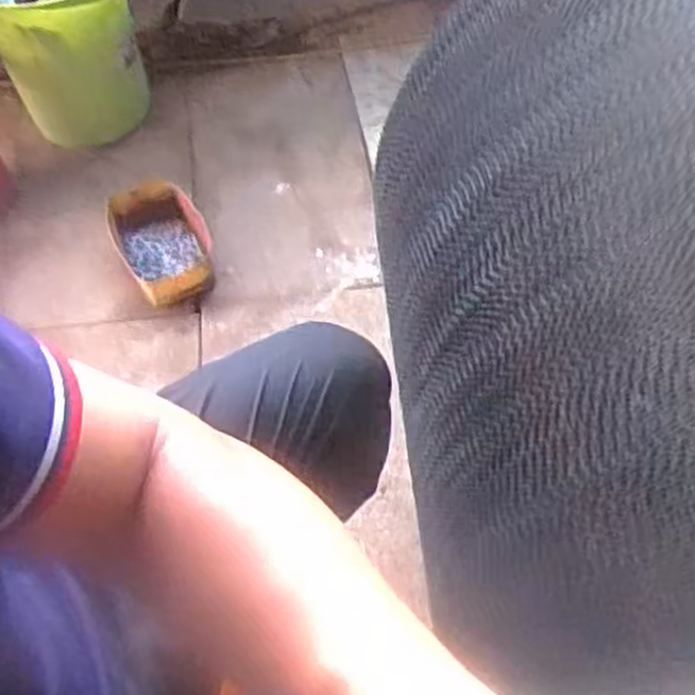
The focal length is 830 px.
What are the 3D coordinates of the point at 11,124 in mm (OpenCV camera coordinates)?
(-585, -388, 1440)

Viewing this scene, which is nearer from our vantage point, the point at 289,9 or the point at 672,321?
the point at 672,321

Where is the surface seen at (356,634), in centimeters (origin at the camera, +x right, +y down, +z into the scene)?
(0.4, 11.6, 33.8)

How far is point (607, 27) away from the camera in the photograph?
0.48 meters

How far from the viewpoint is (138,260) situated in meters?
1.19

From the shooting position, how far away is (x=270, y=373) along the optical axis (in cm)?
71.7

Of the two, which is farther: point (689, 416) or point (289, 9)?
point (289, 9)

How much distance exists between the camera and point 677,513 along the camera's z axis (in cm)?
35.9

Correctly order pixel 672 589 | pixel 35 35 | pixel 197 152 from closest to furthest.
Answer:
pixel 672 589 → pixel 35 35 → pixel 197 152

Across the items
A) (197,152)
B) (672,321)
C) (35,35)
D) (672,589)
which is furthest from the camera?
(197,152)

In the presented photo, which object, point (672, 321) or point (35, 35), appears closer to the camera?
point (672, 321)

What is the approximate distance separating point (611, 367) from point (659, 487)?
0.07 m

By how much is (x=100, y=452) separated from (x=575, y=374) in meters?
0.24

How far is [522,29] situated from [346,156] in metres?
0.77

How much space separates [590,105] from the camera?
0.47 metres

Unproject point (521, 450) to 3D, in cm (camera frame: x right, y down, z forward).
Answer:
(9.4, 5.5, 44.7)

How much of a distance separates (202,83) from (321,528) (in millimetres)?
1158

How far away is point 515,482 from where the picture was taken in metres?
0.45

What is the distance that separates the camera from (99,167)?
131.2cm

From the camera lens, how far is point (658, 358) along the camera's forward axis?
0.39m

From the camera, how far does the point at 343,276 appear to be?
3.885ft

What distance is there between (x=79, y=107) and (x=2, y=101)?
11.33 inches

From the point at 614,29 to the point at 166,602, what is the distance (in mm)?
400
